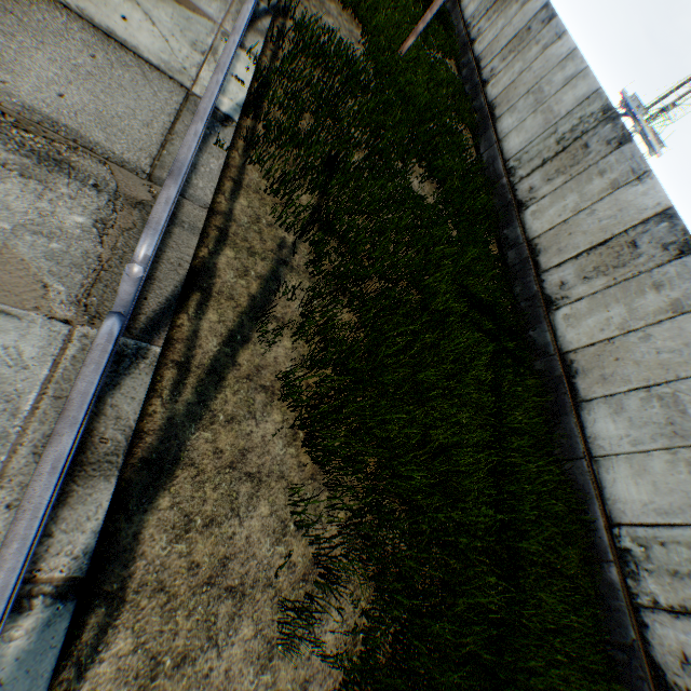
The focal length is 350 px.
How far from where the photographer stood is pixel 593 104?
9.79 meters

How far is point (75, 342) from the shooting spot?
9.87 ft

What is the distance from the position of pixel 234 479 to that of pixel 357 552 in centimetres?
178

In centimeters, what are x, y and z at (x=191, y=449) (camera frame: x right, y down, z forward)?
(-153, 103, 343)

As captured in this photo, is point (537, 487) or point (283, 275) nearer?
point (283, 275)

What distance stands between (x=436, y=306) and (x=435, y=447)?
2661mm

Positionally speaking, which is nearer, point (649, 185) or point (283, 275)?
point (283, 275)

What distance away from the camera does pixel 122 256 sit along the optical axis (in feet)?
11.6

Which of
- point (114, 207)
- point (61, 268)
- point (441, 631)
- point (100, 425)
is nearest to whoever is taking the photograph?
point (100, 425)

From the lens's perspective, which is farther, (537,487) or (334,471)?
(537,487)

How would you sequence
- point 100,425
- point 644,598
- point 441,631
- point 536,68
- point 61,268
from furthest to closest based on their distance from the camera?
1. point 536,68
2. point 644,598
3. point 441,631
4. point 61,268
5. point 100,425

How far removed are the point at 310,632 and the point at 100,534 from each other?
2.03 meters

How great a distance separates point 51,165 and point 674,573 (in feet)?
33.7

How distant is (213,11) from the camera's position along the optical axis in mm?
5980

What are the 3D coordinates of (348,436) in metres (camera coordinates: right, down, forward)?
(0.04, 1.18, 4.48)

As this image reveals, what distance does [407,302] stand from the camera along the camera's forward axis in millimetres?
6148

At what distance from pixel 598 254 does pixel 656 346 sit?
2658 millimetres

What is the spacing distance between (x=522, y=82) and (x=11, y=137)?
15186 millimetres

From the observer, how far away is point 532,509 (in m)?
6.21

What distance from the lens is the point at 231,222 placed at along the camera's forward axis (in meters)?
4.77

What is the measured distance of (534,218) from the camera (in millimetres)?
10125

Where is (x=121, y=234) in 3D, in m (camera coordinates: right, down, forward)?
(-2.33, -1.15, 3.60)

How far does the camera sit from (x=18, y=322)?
111 inches
